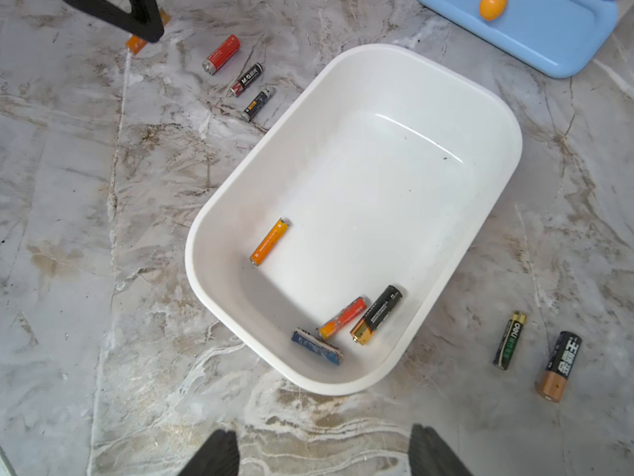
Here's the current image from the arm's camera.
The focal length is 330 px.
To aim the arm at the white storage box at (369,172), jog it 3.9 centimeters to the right and 1.9 centimeters up.
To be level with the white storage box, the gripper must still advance 24.5 centimeters.
